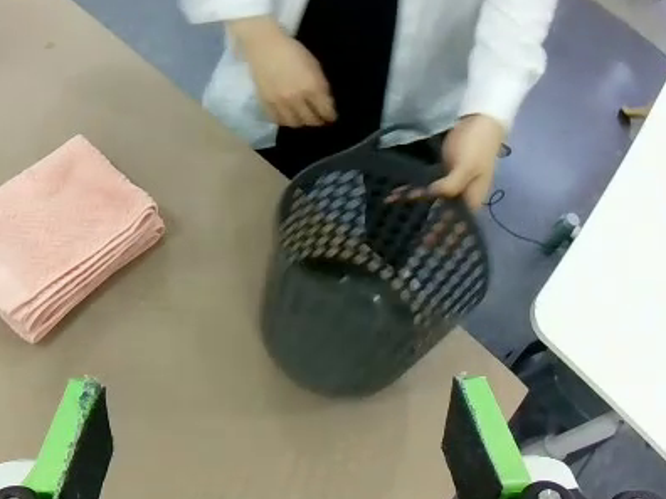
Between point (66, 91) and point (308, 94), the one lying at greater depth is point (66, 91).
